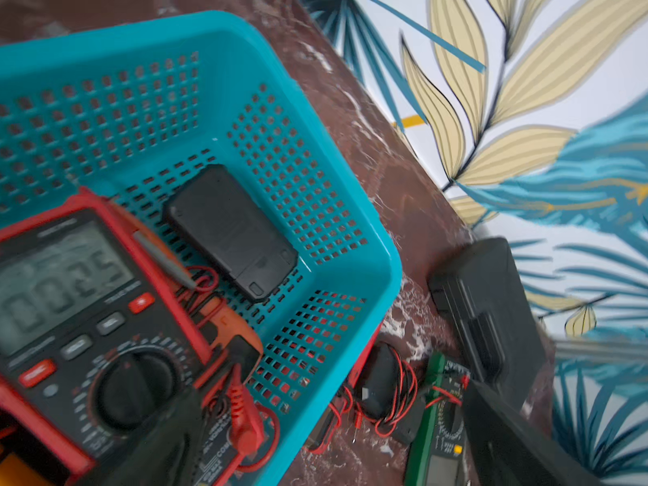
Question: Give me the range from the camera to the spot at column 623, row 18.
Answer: Roughly 285 mm from the viewpoint.

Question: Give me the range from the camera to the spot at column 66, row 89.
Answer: Roughly 168 mm from the viewpoint.

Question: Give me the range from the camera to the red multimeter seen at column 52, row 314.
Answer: Roughly 139 mm from the viewpoint.

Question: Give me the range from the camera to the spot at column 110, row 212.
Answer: Roughly 161 mm from the viewpoint.

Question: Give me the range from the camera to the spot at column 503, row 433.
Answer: Roughly 73 mm from the viewpoint.

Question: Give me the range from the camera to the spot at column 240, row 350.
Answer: Roughly 224 mm from the viewpoint.

